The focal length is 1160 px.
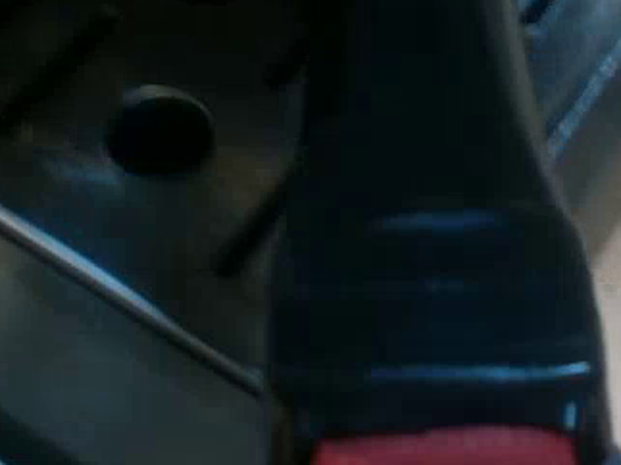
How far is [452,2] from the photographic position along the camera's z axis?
4.56 inches

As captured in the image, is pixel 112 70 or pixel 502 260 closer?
pixel 502 260

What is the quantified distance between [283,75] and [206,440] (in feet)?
0.236

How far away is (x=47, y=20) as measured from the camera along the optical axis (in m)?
0.223

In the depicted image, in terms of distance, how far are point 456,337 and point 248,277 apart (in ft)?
0.357

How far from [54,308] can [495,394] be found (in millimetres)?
121

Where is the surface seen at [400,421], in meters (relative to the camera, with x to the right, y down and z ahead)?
(0.007, 0.014, 0.087)

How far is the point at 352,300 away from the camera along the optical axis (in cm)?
9.3

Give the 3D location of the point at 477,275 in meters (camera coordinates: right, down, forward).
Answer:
(0.014, 0.004, 0.094)

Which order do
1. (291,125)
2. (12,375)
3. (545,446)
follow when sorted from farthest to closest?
(291,125), (12,375), (545,446)

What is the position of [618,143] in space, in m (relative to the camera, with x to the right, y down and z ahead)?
(0.059, -0.017, 0.222)

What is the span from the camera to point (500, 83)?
0.356ft

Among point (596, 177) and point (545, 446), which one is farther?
point (596, 177)

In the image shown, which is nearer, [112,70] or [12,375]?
[12,375]

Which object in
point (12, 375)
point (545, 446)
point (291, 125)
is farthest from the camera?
point (291, 125)

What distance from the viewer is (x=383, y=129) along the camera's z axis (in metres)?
0.106

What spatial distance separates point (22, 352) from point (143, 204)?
3.2cm

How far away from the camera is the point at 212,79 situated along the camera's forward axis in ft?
0.715

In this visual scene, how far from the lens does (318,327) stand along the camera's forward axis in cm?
9.1

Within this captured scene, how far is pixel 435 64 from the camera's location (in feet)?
0.365

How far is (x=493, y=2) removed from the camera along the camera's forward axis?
4.55 inches

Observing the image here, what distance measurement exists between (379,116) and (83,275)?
100 mm

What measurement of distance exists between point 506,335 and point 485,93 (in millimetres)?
28
